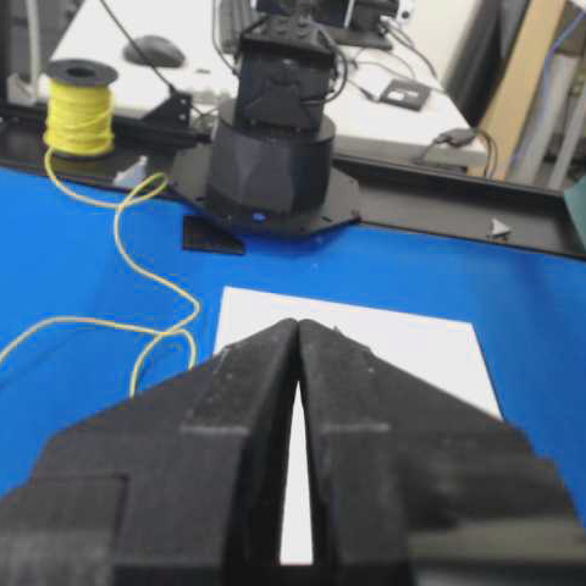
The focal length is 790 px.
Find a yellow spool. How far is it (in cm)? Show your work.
Position in the image: (82, 109)
Endpoints: (78, 158), (82, 59)
Span in pixels = sqrt((82 - 78)^2 + (158 - 59)^2) = 99 px
True span ≈ 9.7 cm
Distance = focal length * true span / span in pixels = 790 * 9.7 / 99 = 77.4 cm
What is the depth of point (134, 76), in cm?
112.1
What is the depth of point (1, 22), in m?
0.94
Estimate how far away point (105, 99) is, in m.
0.78
